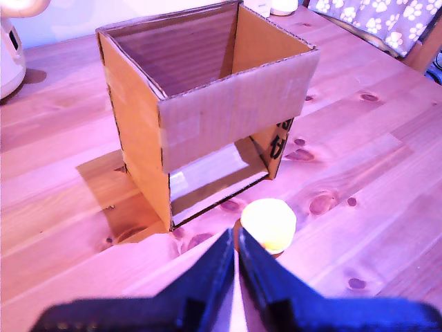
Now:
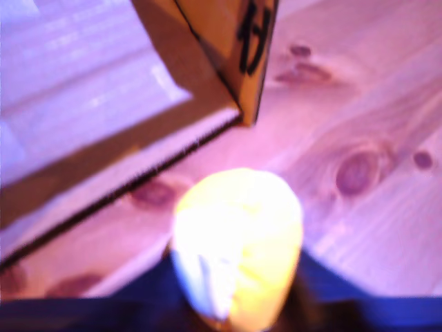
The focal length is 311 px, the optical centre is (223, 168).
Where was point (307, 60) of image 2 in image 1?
[302, 147]
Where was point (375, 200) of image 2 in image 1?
[326, 216]
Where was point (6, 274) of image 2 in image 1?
[176, 230]
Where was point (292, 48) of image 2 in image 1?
[295, 140]
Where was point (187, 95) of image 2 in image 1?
[246, 164]
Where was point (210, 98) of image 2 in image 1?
[256, 166]
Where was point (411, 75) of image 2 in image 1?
[355, 159]
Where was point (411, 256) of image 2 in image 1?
[337, 240]
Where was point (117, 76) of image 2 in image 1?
[219, 155]
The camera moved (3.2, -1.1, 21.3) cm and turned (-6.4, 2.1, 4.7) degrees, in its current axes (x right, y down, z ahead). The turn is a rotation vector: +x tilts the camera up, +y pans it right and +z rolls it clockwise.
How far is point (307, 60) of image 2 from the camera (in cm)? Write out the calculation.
Same point in image 1: (302, 147)
Lens distortion: small
Corrected for the turn = (302, 147) rotated by (6.4, -2.1, -4.7) degrees = (288, 106)
Disparity in y = 106 - 60 = 46 px
Pixels from centre = 106 - 168 = -62 px
Depth = (focal length * move down - pixels from centre * move ahead) / disparity = (311 * (-1.1) - (-62) * 21.3) / 46 = (-342.1 - (-1320.6)) / 46 = 978.5 / 46 = 21.3 cm
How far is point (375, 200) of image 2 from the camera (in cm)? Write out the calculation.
Same point in image 1: (326, 216)
Lens distortion: small
Corrected for the turn = (326, 216) rotated by (6.4, -2.1, -4.7) degrees = (315, 173)
Disparity in x = 315 - 375 = -60 px
Pixels from centre = 315 - 223 = 92 px
Depth = (focal length * move right - pixels from centre * move ahead) / disparity = (311 * 3.2 - 92 * 21.3) / (-60) = (995.2 - 1959.6) / (-60) = -964.4 / (-60) = 16.1 cm
